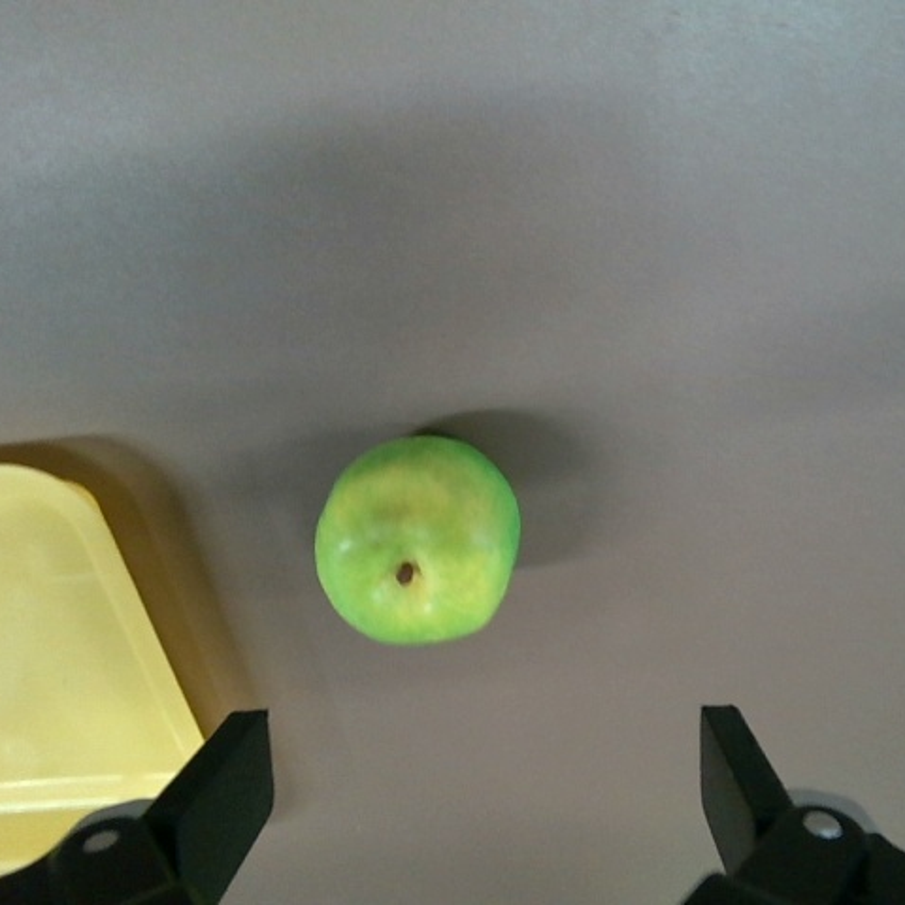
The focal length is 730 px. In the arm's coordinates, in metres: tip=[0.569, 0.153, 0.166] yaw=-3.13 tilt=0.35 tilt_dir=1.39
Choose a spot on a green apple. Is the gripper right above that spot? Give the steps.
Green apple: at (419, 532)
Going straight down, the gripper lands at: (530, 422)
Error right in the image ≈ -0.036 m
Error up in the image ≈ -0.015 m
Image right, in the arm's axes = (cos(yaw), sin(yaw)) = (cos(-3.13), sin(-3.13)) = (-1.000, -0.012)
Image up, in the arm's axes = (-sin(yaw), cos(yaw)) = (0.012, -1.000)
Move = error right * image right + error up * image up = -0.036 * (-1.000, -0.012) + (-0.015) * (0.012, -1.000) = (0.036, 0.015) m
Target = tip + move = (0.569, 0.153) + (0.036, 0.015) = (0.605, 0.168) m
Length of the move = sqrt(0.036^2 + 0.015^2) = 0.039 m
Lined up (within 0.02 m)? 0.039 >= 0.02, so no
